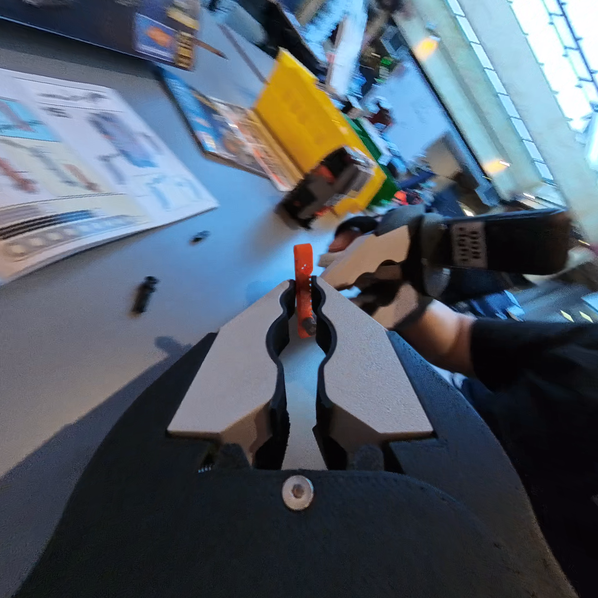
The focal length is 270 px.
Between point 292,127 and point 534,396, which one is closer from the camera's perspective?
point 534,396

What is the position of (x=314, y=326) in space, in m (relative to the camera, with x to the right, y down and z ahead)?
(0.009, 0.016, 0.151)

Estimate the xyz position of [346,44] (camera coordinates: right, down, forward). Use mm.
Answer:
(201, -1051, 1135)

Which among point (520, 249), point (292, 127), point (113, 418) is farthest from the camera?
point (292, 127)

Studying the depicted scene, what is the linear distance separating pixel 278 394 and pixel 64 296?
0.131 metres

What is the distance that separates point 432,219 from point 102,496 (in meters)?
0.253

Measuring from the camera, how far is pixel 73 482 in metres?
0.106

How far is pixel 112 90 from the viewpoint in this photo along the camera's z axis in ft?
0.798

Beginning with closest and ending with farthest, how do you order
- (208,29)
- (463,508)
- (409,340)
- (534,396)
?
(463,508) < (534,396) < (409,340) < (208,29)

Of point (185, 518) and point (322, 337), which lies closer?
point (185, 518)

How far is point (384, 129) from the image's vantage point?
80.61 inches

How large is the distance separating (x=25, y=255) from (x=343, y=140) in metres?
0.505

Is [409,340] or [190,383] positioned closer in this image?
[190,383]

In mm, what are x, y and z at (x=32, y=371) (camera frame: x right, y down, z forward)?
(-111, 31, 115)

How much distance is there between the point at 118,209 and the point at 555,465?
0.436 metres

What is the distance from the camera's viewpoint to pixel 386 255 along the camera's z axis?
0.195m

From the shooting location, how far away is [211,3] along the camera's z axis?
2378 millimetres

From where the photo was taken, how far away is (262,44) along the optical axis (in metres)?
3.665

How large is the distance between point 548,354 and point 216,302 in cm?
41.8

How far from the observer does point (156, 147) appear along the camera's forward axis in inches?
9.75

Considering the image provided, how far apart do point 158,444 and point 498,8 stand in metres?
6.857

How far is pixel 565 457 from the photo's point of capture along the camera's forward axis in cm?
25.2

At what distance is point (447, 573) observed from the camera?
3.9cm
